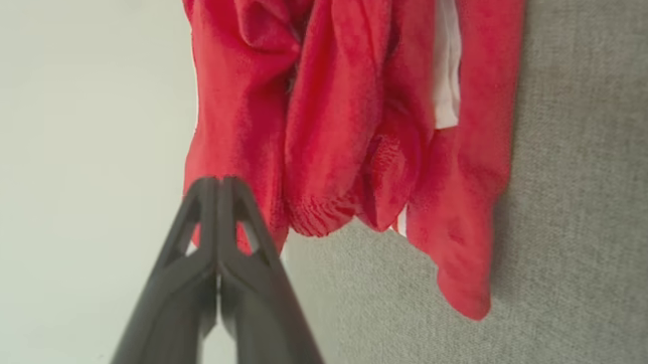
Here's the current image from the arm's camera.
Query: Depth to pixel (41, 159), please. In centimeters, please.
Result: 52.8 cm.
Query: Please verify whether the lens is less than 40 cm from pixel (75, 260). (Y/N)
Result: N.
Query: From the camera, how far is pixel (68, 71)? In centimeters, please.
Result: 50.3 cm.
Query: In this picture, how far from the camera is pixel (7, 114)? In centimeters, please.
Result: 49.5 cm.
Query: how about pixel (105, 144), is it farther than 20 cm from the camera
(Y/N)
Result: Y.
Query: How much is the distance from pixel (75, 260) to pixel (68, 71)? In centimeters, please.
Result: 24.2 cm.
